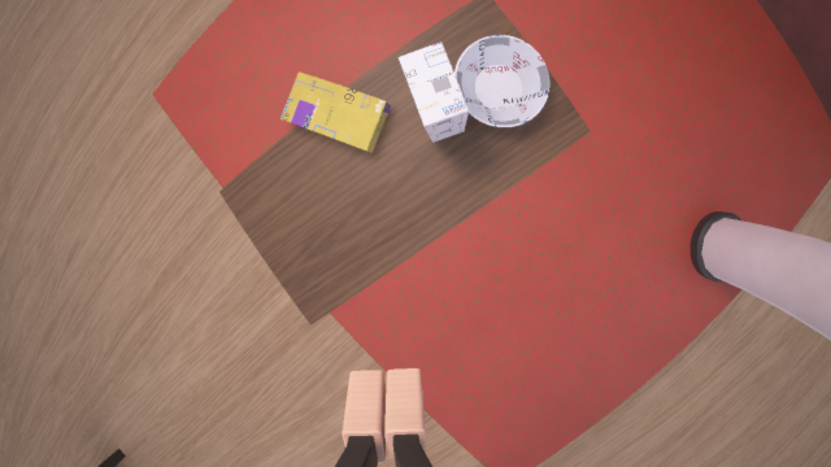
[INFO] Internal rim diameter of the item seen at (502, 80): 9.7 centimetres
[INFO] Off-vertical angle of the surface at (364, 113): 90°
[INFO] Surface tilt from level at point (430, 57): 0°
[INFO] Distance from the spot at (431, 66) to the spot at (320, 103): 17.4 centimetres
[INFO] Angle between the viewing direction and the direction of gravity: 9°
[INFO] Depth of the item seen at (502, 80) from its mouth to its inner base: 3.8 centimetres
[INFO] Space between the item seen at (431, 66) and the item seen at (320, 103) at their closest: 3.1 centimetres
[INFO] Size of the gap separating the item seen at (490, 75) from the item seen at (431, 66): 0.4 centimetres
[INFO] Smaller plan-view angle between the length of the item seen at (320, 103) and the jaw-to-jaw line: 25°
